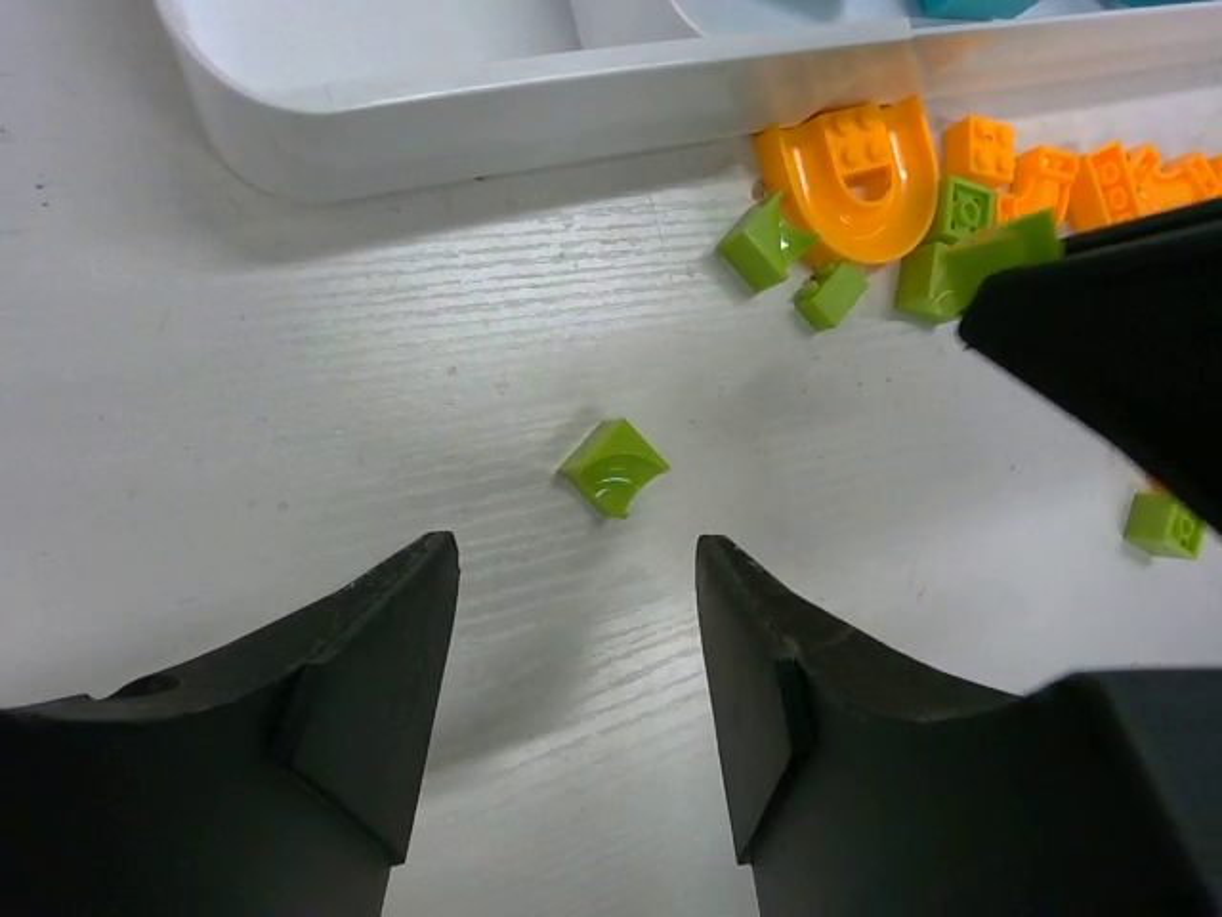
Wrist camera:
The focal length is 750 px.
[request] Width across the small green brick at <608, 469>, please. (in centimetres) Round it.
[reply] ~2 centimetres
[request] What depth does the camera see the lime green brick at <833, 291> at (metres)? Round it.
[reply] ~0.19 metres
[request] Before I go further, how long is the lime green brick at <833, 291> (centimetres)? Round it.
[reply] ~2 centimetres
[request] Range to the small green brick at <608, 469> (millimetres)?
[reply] ~161 millimetres
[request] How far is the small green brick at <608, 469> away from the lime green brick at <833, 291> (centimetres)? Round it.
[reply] ~8 centimetres
